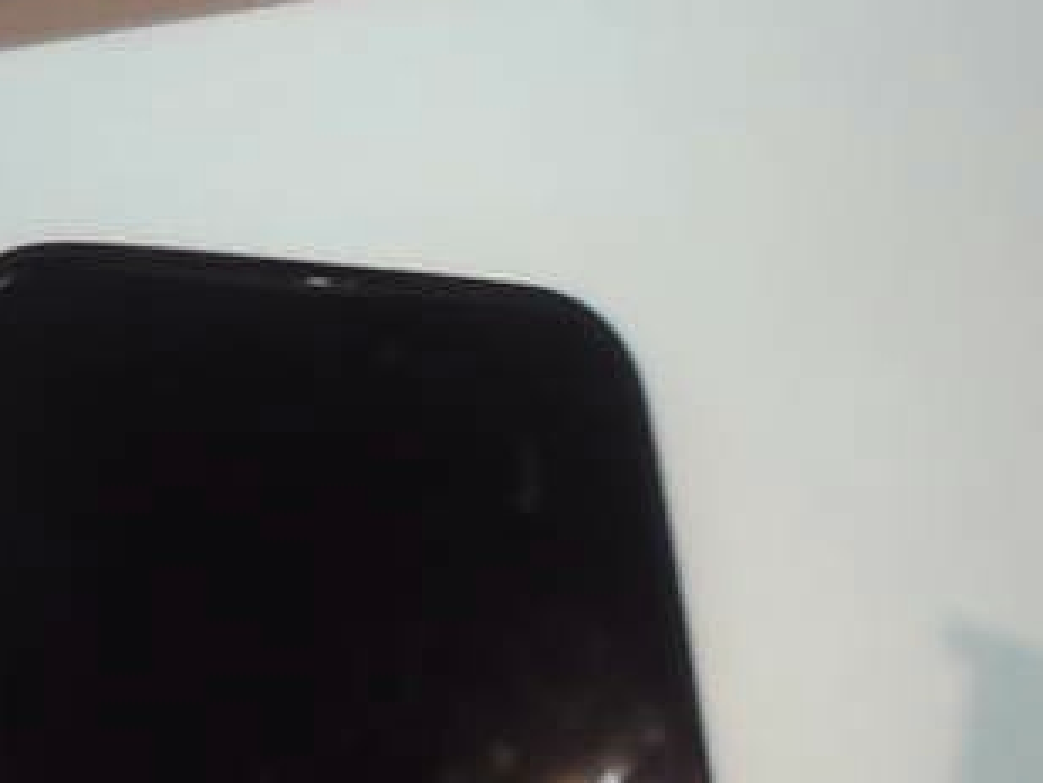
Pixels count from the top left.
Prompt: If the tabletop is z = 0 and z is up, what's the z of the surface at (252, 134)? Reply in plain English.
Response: Its height is 0.0 in.

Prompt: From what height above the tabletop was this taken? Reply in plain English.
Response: It's 6.2 in up.

